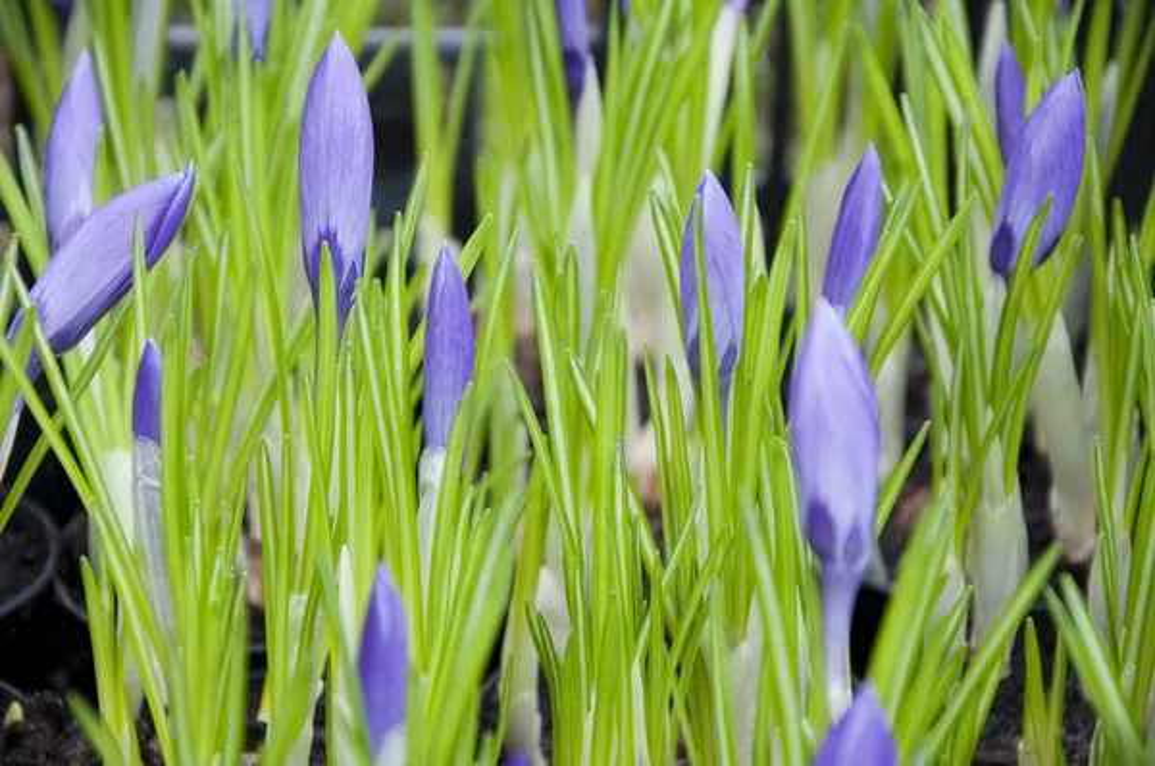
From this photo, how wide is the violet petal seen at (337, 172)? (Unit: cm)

Around 1cm across.

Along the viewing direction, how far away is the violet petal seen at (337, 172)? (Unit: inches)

14in or so.

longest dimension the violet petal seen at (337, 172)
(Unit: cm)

Roughly 5cm at its longest.

